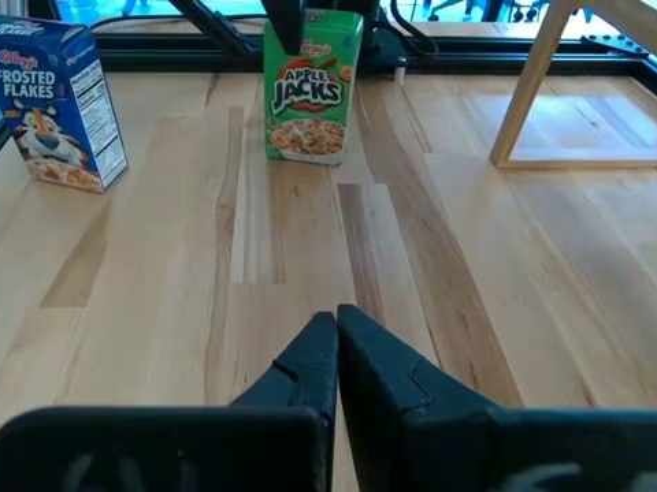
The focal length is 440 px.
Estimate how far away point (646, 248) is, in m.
0.35
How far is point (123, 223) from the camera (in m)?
0.35
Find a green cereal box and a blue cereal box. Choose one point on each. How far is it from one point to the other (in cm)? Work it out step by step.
Green cereal box: at (307, 79), depth ~ 35.9 cm
Blue cereal box: at (39, 62), depth ~ 30.4 cm
Difference in the image plane ~ 18.7 cm
Depth difference = 35.9 - 30.4 = 5.5 cm
Distance = sqrt(difference in the image plane**2 + depth difference**2) = sqrt(18.7**2 + 5.5**2) = 19.5 cm
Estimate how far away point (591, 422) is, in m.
0.04
